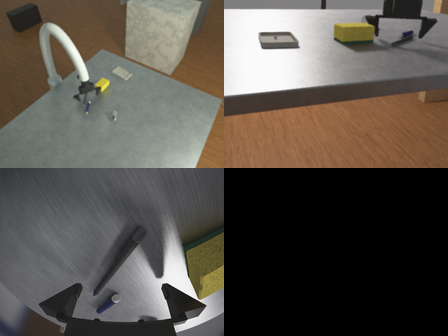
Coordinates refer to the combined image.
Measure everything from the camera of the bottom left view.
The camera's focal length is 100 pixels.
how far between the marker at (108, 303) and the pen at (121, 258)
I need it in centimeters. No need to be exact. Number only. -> 9
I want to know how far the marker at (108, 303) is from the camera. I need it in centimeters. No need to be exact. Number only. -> 15
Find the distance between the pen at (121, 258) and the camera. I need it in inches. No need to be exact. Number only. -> 4
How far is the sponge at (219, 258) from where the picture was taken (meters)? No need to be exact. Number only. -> 0.05
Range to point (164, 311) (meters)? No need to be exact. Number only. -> 0.18
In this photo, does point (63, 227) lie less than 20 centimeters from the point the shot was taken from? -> Yes
